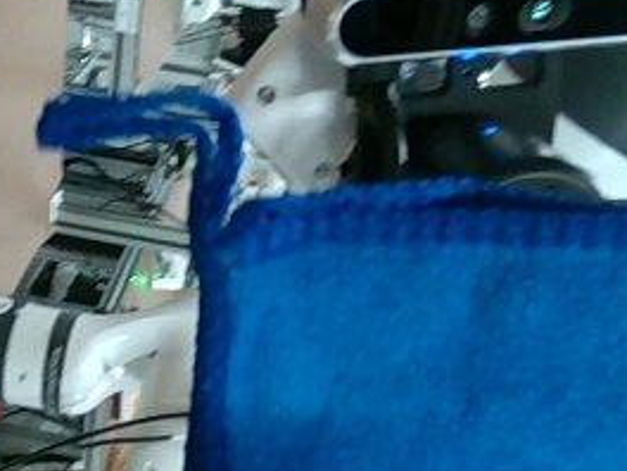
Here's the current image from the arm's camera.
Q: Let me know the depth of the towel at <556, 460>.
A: 14.9cm
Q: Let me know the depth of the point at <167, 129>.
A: 13.7cm
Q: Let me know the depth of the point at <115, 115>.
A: 14.4cm
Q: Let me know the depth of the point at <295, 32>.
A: 25.9cm
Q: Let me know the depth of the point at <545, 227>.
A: 13.6cm
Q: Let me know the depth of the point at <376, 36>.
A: 22.3cm
